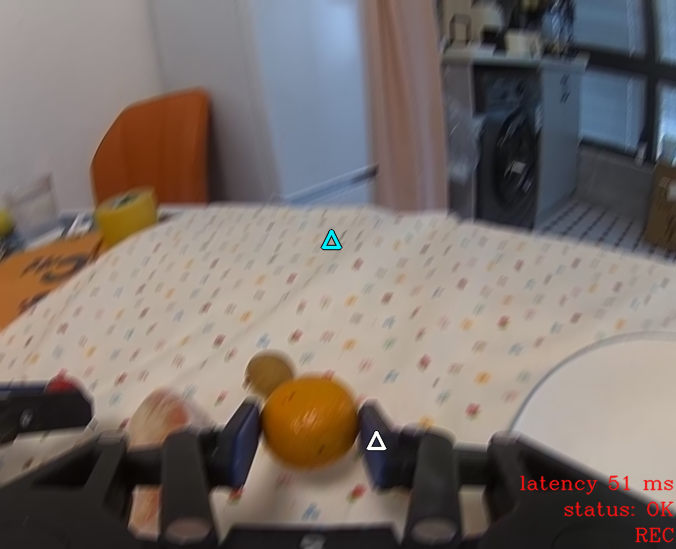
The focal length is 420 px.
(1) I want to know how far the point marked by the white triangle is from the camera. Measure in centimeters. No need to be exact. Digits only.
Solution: 10
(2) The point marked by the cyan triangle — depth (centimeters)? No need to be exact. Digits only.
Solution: 41
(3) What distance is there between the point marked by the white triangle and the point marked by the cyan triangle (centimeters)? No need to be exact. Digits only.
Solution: 31
